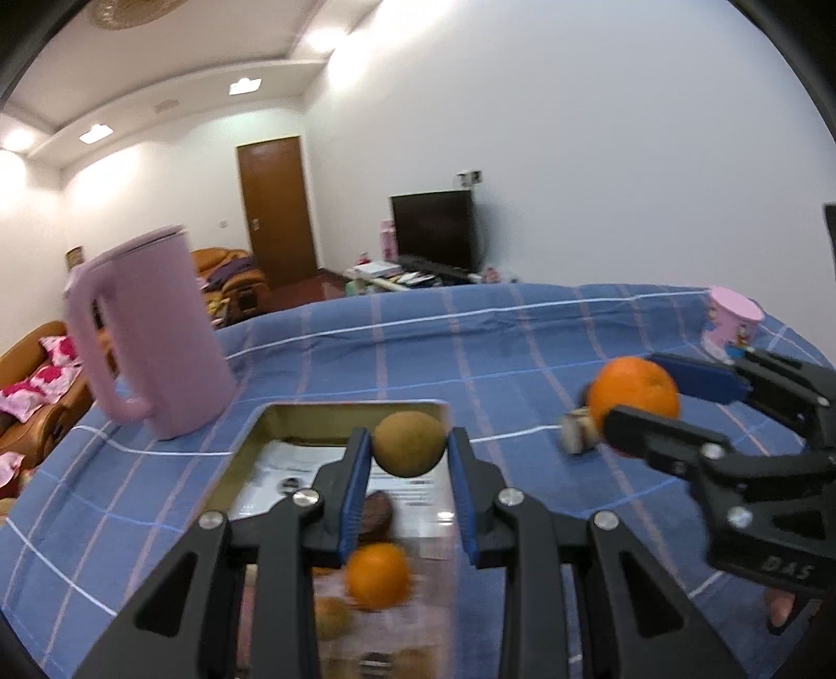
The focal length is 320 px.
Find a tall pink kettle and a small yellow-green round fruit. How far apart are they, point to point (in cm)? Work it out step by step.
Tall pink kettle: at (143, 283), depth ≈ 21.9 cm
Small yellow-green round fruit: at (410, 442), depth ≈ 11.1 cm
Gap in the image plane ≈ 27.1 cm
Depth gap = 21.9 − 11.1 = 10.8 cm
Total distance = √(gap in the image plane² + depth gap²) = √(27.1² + 10.8²) = 29.2 cm
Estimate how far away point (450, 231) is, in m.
1.630
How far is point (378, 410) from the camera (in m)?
0.232
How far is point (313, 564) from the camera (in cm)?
6.5
